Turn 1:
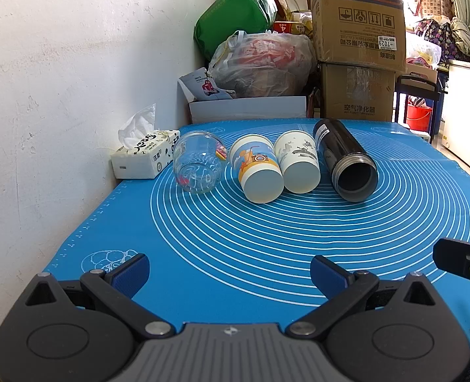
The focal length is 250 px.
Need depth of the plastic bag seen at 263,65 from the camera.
About 0.685 m.
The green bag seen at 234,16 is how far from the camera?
About 0.694 m.
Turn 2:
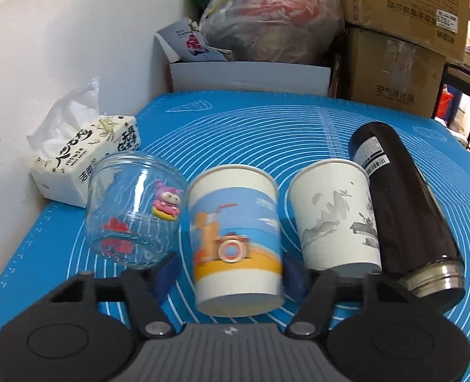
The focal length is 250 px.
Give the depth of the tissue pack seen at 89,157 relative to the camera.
About 0.226 m.
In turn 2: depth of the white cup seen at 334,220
About 0.140 m.
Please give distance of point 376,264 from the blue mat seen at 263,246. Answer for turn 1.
About 0.115 m.
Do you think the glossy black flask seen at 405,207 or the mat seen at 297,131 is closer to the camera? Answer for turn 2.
The glossy black flask.
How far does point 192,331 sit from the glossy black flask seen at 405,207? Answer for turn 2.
About 0.158 m.
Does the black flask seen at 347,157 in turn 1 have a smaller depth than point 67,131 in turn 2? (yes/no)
No.
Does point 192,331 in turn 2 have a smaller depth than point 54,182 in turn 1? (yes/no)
Yes.
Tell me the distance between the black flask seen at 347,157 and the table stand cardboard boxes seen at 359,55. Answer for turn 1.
About 0.466 m.
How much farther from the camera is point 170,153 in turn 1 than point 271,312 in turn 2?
0.308 m.
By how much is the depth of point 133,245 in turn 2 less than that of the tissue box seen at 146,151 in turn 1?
0.240 m.
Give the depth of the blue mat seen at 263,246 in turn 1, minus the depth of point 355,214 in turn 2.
0.101 m.
